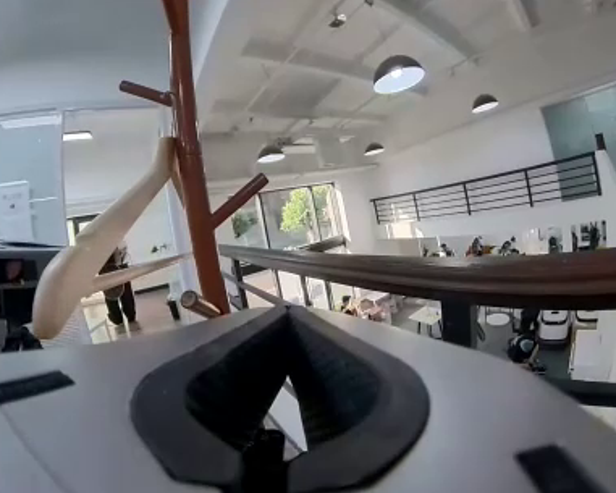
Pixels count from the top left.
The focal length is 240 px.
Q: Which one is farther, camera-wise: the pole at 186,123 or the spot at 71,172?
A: the spot at 71,172
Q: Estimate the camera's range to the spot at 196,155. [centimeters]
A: 27.0 cm
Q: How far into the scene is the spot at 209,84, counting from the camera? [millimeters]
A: 1394 mm
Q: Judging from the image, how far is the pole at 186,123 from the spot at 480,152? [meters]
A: 6.310 m
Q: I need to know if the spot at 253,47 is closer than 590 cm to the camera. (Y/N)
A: Y
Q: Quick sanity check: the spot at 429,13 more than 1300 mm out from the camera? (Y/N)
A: Y
